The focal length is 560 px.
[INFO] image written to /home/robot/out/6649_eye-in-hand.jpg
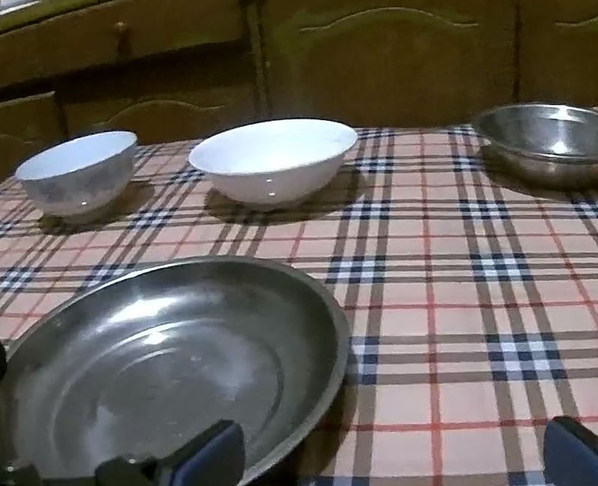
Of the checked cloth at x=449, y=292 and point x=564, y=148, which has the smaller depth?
The checked cloth at x=449, y=292.
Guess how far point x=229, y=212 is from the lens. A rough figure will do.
509 millimeters.
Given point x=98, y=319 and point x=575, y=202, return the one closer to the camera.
Point x=98, y=319.
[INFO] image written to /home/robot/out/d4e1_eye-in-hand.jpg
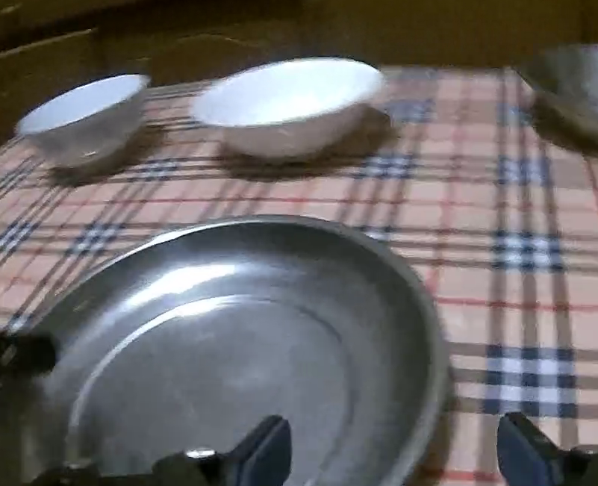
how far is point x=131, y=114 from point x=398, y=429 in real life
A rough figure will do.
395 millimeters.
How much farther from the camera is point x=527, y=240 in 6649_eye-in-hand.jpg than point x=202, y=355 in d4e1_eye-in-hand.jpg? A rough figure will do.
156 millimeters.
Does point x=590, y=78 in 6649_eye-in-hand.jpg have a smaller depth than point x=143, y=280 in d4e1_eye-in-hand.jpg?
No.
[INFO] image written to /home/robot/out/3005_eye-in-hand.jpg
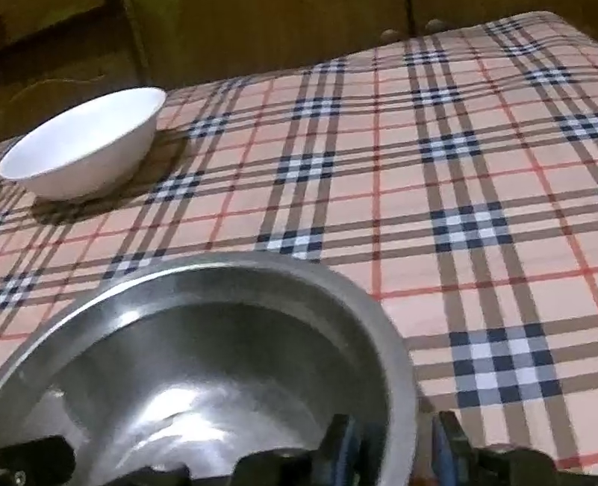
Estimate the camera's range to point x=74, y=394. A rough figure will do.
200 millimeters.
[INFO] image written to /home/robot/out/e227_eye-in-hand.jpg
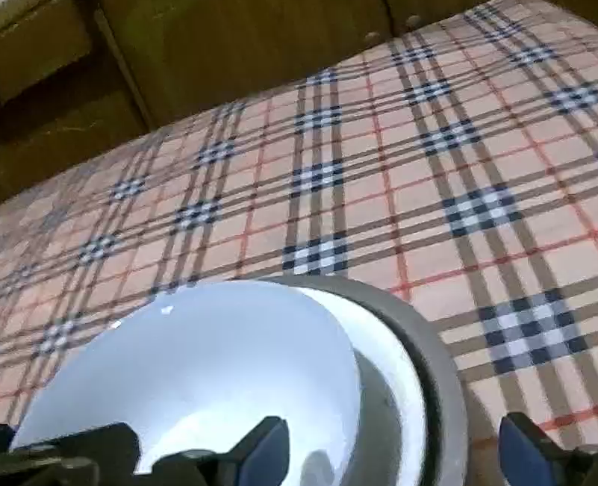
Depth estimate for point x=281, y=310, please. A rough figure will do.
173 millimeters.
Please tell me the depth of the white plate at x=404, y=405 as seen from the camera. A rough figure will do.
137 millimeters.
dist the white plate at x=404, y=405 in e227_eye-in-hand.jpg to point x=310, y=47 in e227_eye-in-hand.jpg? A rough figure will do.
674 millimeters.
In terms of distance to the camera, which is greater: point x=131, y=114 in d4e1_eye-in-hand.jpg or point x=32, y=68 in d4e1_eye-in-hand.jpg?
Point x=32, y=68 in d4e1_eye-in-hand.jpg.
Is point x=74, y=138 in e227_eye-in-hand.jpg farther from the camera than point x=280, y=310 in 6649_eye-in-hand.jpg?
Yes.
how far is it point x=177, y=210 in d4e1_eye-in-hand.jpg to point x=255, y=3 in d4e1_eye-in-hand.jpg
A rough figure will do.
491 millimeters.
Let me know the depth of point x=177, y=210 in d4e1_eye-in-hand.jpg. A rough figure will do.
411 millimeters.
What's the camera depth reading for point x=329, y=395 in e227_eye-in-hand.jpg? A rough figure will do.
164 millimeters.
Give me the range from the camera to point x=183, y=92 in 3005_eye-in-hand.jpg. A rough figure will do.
606 millimeters.
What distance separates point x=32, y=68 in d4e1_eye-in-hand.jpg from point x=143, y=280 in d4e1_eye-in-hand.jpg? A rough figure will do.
898 millimeters.
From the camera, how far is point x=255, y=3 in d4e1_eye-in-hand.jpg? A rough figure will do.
774 millimeters.
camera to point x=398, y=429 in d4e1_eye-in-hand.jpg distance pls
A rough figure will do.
182 millimeters.
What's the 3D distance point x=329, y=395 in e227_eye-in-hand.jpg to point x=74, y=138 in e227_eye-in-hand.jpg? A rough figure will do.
806 millimeters.
